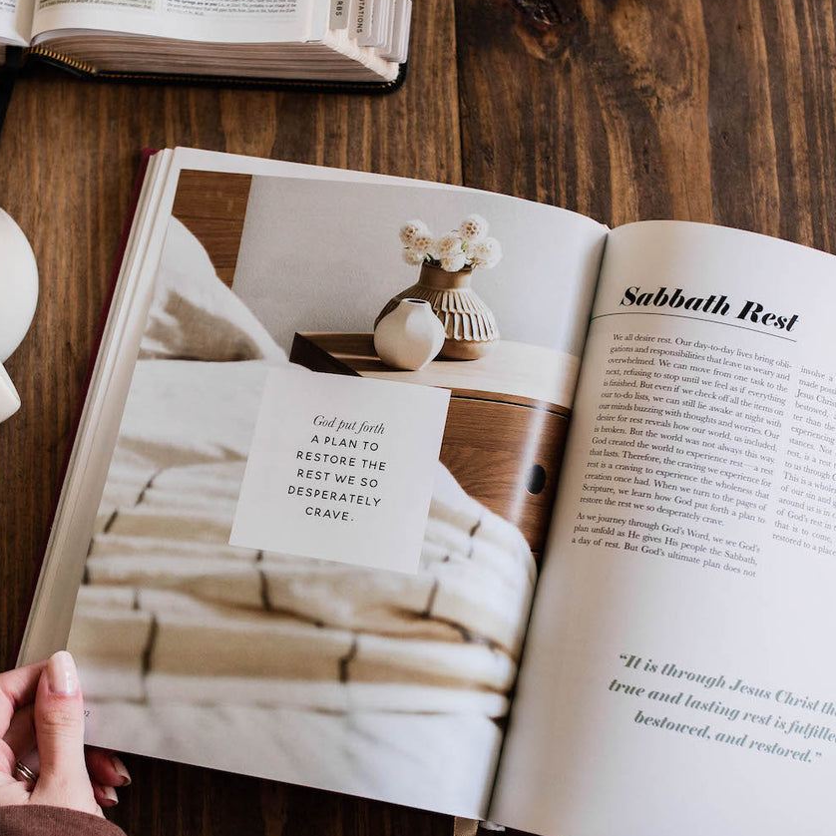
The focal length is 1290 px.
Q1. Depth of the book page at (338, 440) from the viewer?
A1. Around 525mm

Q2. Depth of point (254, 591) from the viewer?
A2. Around 514mm

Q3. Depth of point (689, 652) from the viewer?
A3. Around 499mm

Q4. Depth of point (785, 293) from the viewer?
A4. Around 518mm

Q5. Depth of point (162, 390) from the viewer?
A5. Around 539mm

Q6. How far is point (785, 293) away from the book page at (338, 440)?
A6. Around 188mm

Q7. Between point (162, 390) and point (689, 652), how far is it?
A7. Around 236mm

